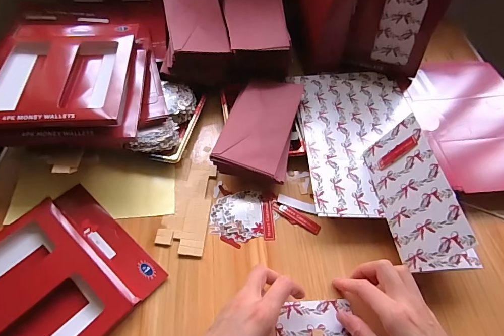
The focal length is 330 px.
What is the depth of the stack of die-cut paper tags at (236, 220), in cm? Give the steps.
Edge pixels: (209, 217), (262, 217)
True size: about 7.1 cm
Size in pixels = 262 - 209 = 53 px
Depth = focal length * true size / size in pixels = 330 * 7.1 / 53 = 44.2 cm
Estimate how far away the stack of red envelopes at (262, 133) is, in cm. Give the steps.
Edge pixels: (265, 82), (246, 176)
True size: about 14.6 cm
Size in pixels = sqrt((265 - 246)^2 + (176 - 82)^2) = 96 px
Depth = focal length * true size / size in pixels = 330 * 14.6 / 96 = 50.2 cm
